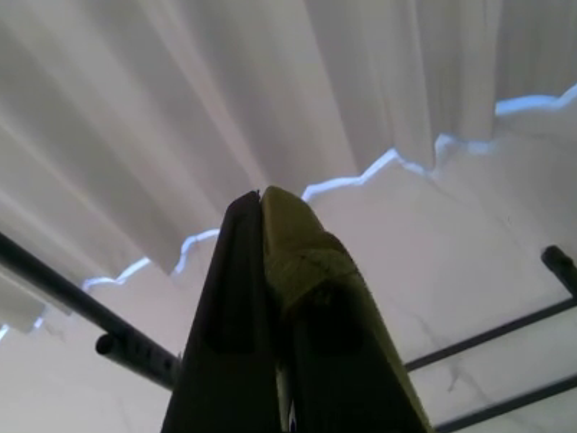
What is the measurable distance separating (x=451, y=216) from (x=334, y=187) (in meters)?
0.334

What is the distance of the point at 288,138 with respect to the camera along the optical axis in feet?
4.087

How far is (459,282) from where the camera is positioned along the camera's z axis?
1.188 meters

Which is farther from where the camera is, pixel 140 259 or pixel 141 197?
pixel 140 259

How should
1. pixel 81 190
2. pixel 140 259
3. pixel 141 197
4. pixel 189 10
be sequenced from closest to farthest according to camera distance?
pixel 189 10
pixel 81 190
pixel 141 197
pixel 140 259

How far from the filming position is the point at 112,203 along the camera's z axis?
116.9 centimetres

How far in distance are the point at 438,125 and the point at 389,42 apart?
0.315 meters

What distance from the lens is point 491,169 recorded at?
1334 millimetres

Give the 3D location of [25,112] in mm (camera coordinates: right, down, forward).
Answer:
(-553, -219, 911)

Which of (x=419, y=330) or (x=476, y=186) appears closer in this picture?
(x=419, y=330)

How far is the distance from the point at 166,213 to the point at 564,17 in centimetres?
110.4

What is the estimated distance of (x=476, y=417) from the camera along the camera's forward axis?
1.019 metres

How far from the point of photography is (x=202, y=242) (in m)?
1.459

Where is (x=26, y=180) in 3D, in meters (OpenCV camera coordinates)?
(-0.637, -0.088, 1.056)

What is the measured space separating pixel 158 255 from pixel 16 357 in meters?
0.619

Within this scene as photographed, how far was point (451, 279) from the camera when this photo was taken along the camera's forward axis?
1196 mm

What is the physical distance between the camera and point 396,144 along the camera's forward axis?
1.381 metres

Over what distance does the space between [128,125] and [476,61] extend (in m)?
0.833

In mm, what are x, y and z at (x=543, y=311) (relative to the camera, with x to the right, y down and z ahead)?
(547, 208, 1094)

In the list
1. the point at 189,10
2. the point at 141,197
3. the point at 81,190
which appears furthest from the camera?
the point at 141,197

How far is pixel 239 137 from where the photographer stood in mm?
1122

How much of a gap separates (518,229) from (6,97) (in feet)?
3.971

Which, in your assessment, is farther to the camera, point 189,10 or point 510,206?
point 510,206
